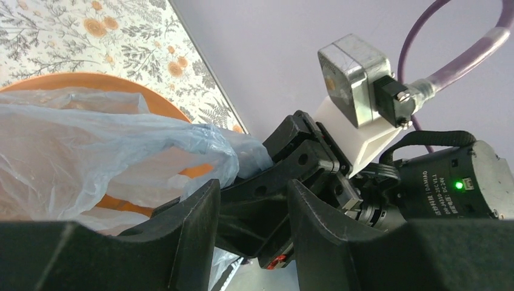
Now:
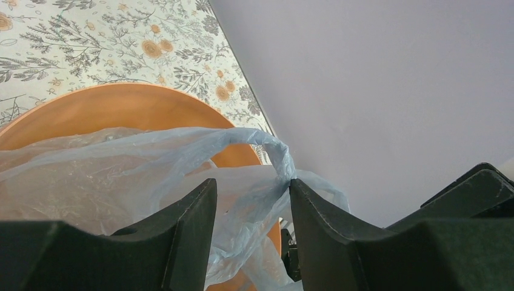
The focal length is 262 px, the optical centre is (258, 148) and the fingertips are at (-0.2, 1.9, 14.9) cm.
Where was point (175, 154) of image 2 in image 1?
[119, 144]
